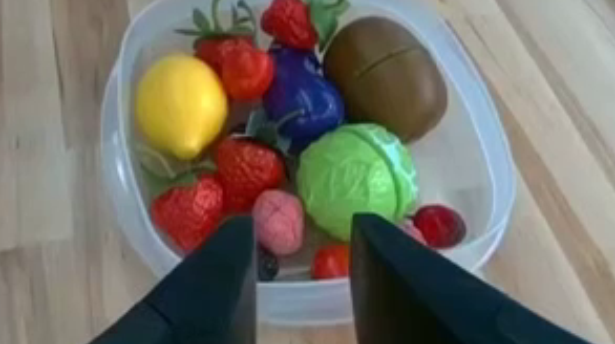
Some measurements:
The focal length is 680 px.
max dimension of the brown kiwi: 6.5 cm
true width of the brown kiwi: 4.4 cm
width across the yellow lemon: 4.3 cm
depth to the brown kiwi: 31.1 cm
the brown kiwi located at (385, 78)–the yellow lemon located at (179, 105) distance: 9.4 cm
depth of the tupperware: 35.4 cm
